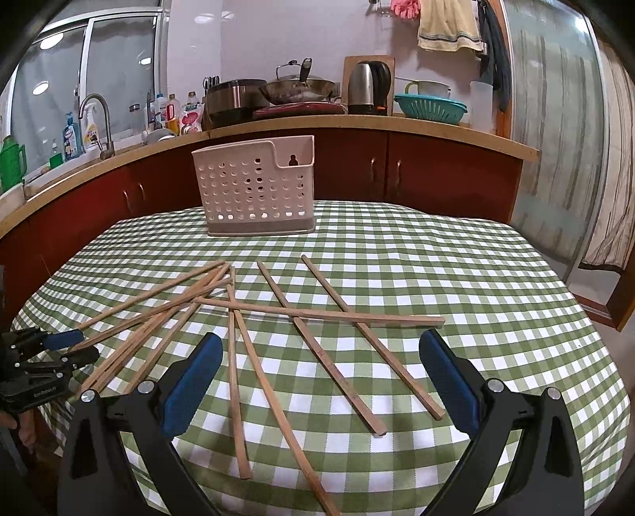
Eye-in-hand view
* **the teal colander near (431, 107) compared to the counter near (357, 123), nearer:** The counter
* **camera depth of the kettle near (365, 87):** 66 centimetres
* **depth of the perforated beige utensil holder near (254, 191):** 33 centimetres
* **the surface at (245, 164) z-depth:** 31 centimetres
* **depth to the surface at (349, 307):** 23 centimetres
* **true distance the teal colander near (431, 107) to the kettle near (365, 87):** 24 centimetres
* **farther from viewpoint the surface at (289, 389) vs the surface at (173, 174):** The surface at (173, 174)
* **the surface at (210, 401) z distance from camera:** 15 centimetres
